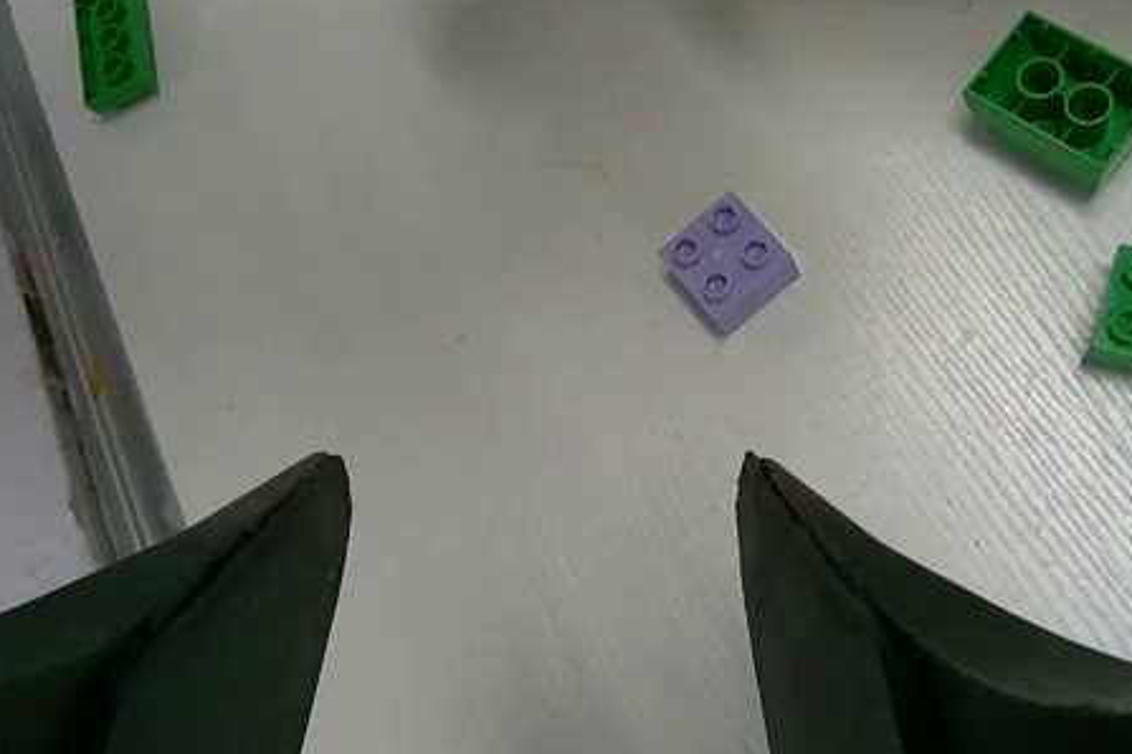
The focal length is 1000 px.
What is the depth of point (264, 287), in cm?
39.9
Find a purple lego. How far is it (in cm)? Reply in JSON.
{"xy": [725, 259], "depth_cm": 31.6}
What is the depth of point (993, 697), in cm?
6.3
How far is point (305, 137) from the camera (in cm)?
40.9
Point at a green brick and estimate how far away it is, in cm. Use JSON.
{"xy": [1069, 102], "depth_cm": 29.1}
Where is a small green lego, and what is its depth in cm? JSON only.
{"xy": [112, 6], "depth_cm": 45.7}
